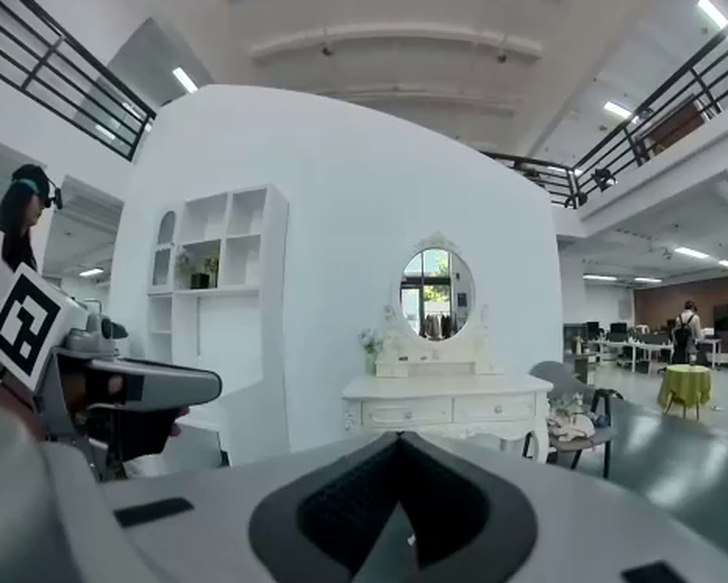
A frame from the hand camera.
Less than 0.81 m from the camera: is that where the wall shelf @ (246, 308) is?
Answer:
No
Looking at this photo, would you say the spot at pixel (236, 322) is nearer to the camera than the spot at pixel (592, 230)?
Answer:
Yes
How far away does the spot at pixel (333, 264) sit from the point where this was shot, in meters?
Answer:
1.53 m
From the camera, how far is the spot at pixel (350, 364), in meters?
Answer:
1.43 m
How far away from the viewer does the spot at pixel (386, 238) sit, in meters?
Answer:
1.50 m
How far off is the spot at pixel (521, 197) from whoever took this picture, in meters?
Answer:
1.44 m
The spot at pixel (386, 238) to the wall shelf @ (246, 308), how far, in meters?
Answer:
1.07 m
